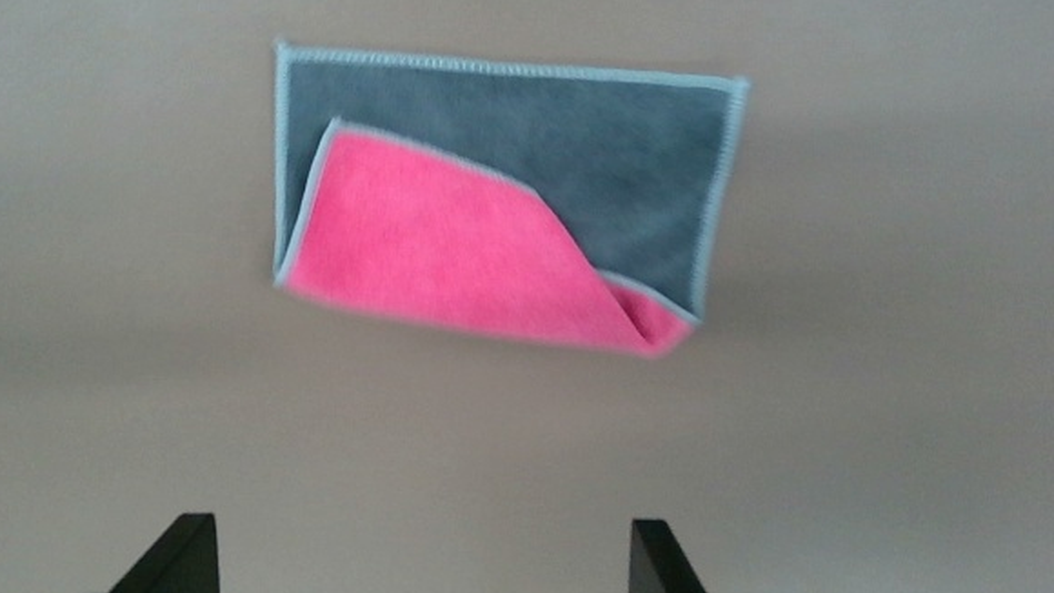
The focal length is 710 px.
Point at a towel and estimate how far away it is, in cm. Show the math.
Position in the image: (507, 201)
Edge pixels: (278, 183), (716, 219)
Apparent size = √((716 − 278)² + (219 − 183)²) = 439 px
Real size ≈ 24.1 cm
Distance from the camera = focal length × real size / apparent size = 710 × 24.1 / 439 = 39.0 cm
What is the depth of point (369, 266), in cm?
38.7
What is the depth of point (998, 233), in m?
0.403
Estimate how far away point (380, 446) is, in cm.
42.5
